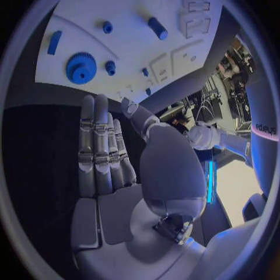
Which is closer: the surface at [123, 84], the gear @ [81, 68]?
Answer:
the gear @ [81, 68]
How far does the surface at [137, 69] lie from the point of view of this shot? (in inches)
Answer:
7.2 inches
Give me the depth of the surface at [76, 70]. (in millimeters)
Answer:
91 millimeters
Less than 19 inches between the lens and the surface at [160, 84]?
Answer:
yes
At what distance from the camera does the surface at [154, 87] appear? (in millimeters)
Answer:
306 millimeters
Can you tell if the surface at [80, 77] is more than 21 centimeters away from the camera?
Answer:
no
